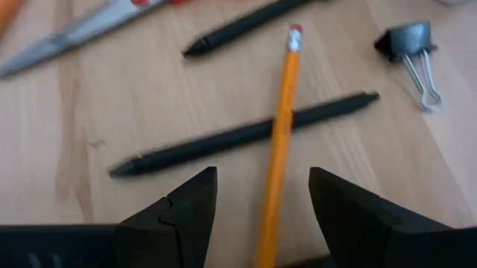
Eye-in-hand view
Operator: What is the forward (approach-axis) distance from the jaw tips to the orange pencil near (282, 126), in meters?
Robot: About 0.016m.
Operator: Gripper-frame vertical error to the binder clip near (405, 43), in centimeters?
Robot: Up 5.7cm.
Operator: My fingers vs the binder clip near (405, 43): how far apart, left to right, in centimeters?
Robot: Right 9.2cm.
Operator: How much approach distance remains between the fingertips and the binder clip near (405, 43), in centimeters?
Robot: About 6.3cm.
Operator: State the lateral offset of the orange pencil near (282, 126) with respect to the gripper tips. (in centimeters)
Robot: Right 1.0cm.
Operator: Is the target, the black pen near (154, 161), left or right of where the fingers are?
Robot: Left.
